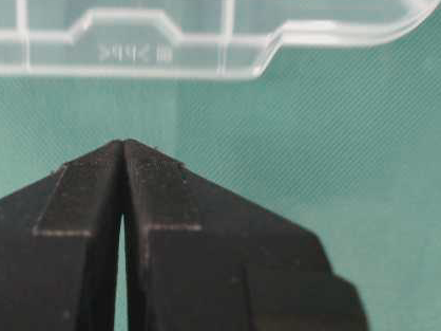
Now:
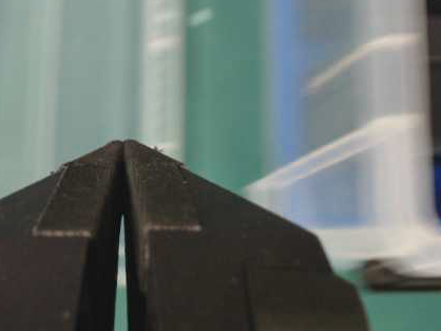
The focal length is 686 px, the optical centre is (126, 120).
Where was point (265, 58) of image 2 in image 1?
out of view
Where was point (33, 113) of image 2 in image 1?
out of view
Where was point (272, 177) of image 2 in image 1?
out of view
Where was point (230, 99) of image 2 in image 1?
out of view
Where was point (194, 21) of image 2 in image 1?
out of view
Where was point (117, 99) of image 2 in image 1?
out of view
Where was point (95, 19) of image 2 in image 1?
out of view
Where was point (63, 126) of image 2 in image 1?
out of view
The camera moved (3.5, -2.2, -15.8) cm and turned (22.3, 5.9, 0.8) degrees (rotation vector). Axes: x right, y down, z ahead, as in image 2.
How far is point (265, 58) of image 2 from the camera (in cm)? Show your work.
Match in image 1: out of view, so can't triangulate
Depth by eye ≈ 40.0 cm
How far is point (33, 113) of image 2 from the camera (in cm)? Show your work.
Match in image 1: out of view, so can't triangulate
Depth by eye ≈ 38.2 cm
